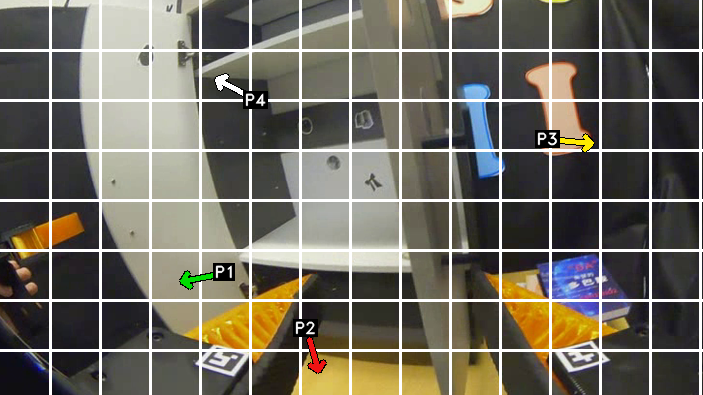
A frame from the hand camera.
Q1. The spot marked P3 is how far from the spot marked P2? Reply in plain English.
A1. Between the spot marked P2 and the spot marked P3, the distance is 110.9 cm.

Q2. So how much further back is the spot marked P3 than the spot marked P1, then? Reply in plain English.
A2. The spot marked P3 sits deeper in the scene than the spot marked P1, by 15.2 cm.

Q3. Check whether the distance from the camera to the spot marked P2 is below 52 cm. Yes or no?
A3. no

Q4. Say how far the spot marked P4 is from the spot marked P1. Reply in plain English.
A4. The spot marked P1 lies at a distance from the spot marked P4 of about 52.1 cm.

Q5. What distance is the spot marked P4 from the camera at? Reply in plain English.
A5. The estimated depth of the spot marked P4 from the camera is 63.6 cm.

